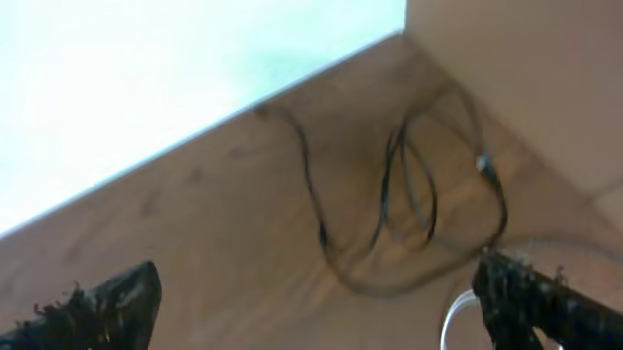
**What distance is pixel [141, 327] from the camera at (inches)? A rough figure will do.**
approx. 3 in

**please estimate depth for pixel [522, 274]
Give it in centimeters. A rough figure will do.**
approx. 8 cm

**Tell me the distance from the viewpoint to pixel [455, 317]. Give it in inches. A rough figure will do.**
approx. 15 in

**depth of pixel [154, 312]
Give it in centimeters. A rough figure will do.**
approx. 9 cm

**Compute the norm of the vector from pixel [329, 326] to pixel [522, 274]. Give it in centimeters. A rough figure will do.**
approx. 36 cm

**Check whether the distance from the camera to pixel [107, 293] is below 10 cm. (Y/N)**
Y

